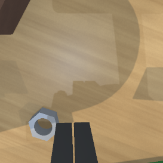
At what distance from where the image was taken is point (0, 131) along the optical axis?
131 mm

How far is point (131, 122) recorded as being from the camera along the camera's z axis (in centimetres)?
12.6

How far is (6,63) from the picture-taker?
0.393ft

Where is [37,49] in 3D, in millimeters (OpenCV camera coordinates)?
(-26, -19, 117)

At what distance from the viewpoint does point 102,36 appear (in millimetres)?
114

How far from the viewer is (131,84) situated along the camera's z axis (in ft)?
0.40

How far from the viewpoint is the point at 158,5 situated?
0.11m

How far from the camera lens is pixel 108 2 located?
0.11m

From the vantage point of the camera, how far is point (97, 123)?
0.13 m
